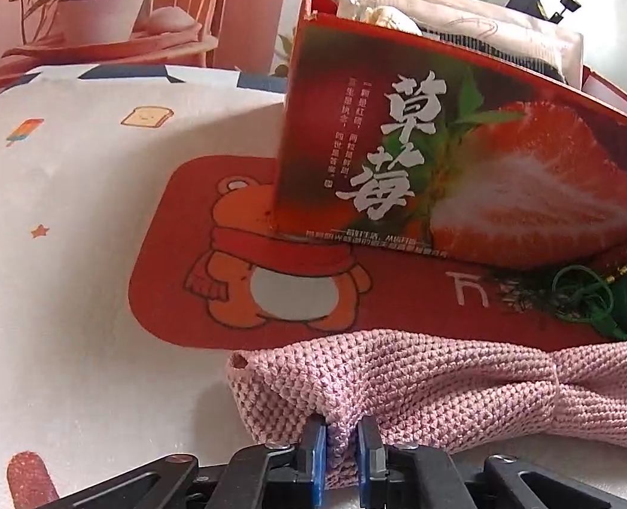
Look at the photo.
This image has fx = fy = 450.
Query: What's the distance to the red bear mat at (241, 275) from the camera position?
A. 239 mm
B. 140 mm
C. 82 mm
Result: A. 239 mm
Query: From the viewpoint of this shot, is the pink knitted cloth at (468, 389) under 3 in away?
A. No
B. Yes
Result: A. No
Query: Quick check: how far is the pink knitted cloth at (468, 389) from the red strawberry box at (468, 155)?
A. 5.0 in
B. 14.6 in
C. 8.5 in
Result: A. 5.0 in
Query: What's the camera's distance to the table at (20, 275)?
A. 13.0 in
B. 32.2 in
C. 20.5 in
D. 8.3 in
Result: D. 8.3 in
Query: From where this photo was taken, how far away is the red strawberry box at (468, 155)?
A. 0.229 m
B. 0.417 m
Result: A. 0.229 m
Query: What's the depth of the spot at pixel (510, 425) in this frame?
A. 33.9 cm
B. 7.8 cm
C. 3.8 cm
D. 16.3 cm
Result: D. 16.3 cm
